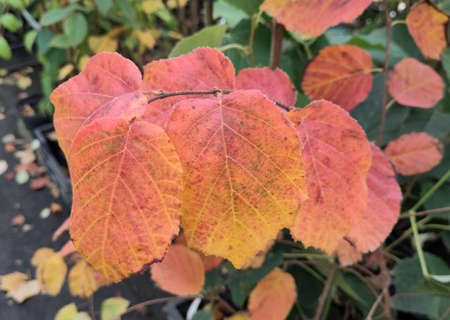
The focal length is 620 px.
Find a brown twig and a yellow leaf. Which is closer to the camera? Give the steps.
Brown twig: pixel (199, 92), depth: about 36.7 cm
Yellow leaf: pixel (52, 274), depth: about 65.3 cm
Depths: 36.7 < 65.3
Answer: brown twig
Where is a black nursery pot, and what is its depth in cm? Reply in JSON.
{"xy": [54, 163], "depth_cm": 104.0}
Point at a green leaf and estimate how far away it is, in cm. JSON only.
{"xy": [200, 40], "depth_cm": 50.9}
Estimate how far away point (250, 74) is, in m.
0.466
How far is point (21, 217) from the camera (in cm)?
106.3
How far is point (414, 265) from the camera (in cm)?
59.8
